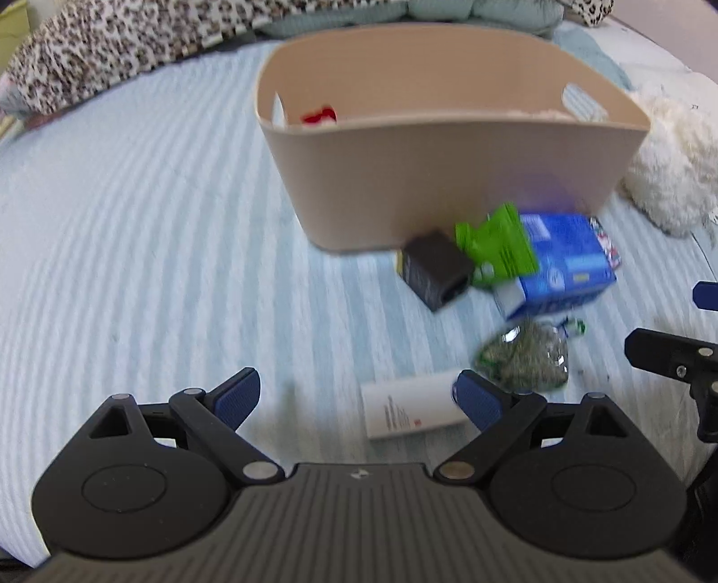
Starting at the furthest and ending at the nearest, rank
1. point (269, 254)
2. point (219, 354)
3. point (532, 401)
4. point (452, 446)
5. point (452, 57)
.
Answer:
1. point (452, 57)
2. point (269, 254)
3. point (219, 354)
4. point (452, 446)
5. point (532, 401)

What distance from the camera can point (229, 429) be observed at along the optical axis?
7.4cm

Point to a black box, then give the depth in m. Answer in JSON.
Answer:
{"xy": [433, 269], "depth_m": 0.204}

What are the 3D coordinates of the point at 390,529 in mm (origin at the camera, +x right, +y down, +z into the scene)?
(5, 39, 45)

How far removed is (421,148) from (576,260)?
136 mm

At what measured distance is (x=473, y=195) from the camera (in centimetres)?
20.1

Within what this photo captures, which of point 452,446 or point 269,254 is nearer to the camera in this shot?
point 452,446

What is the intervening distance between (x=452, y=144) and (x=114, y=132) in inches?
19.90

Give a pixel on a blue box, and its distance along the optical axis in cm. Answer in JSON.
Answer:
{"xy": [561, 269], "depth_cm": 19.4}

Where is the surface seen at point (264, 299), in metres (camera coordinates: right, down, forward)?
(-0.067, 0.005, 0.229)

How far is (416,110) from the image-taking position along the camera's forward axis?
0.331m

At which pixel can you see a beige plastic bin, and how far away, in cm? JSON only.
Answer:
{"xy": [449, 148], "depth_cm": 16.4}

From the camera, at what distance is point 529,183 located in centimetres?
19.4

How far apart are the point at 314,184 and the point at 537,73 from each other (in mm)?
305

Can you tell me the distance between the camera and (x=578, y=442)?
0.060 metres

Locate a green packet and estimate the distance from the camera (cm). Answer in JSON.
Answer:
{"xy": [498, 247], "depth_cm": 19.3}

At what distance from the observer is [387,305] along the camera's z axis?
8.87 inches

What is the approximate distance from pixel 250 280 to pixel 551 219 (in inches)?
8.98

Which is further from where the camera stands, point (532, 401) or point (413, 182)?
point (413, 182)

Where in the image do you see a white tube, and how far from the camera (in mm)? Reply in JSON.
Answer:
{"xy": [409, 411], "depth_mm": 190}

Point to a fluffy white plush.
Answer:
(673, 157)

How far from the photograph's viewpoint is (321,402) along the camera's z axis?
19.4 centimetres

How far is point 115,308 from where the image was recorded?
8.92 inches
